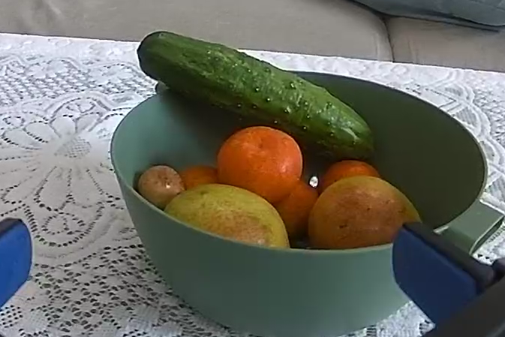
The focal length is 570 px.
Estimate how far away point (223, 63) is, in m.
0.332
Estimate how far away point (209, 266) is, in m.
0.225
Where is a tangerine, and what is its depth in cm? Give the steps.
Position in the image: (260, 162)
Opposite edges: (221, 144), (301, 178)
Span in pixels = √((301 - 221)² + (178 - 144)²) = 87 px
True span ≈ 4.8 cm
Distance = focal length · true span / span in pixels = 570 · 4.8 / 87 = 31.4 cm
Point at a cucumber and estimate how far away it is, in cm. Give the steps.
Position in the image: (253, 94)
Opposite edges: (140, 45), (374, 142)
Span in pixels = √((374 - 140)² + (142 - 45)²) = 253 px
True span ≈ 15.9 cm
Distance = focal length · true span / span in pixels = 570 · 15.9 / 253 = 35.8 cm
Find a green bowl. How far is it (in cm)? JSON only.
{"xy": [273, 285], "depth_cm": 21.8}
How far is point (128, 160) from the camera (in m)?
0.299
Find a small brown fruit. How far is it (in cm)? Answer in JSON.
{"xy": [160, 182], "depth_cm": 30.0}
